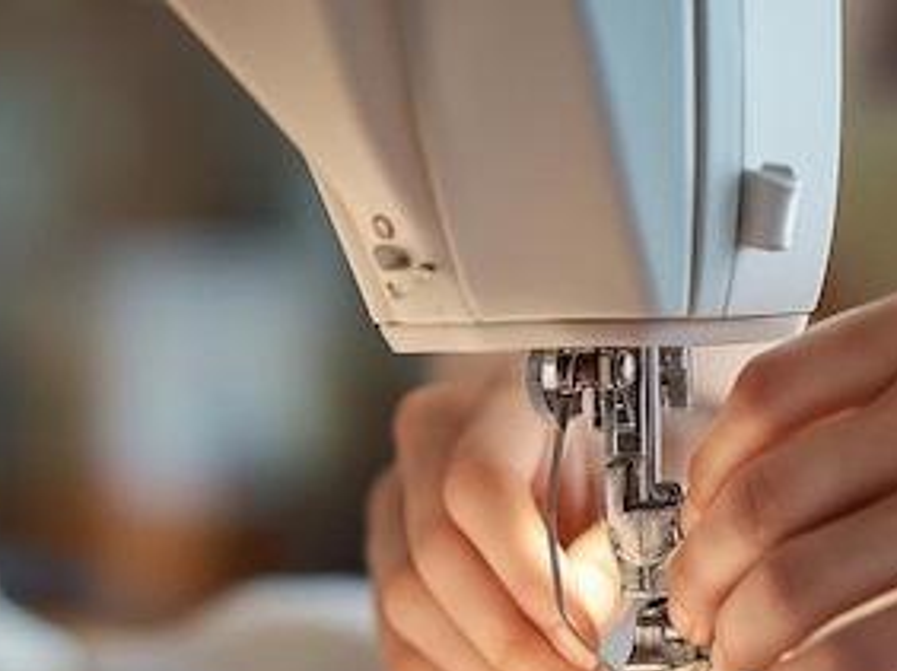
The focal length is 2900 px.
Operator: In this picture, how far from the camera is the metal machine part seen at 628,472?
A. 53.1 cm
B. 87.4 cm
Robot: A.
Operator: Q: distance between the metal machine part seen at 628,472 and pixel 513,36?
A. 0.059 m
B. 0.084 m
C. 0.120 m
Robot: B.
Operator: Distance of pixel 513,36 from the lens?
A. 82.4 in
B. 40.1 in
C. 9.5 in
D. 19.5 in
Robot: D.
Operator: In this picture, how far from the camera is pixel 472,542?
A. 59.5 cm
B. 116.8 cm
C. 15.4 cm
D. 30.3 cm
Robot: A.
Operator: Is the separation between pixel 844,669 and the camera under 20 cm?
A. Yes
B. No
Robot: B.
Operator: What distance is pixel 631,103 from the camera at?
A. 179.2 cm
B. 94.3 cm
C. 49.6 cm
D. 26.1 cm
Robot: C.
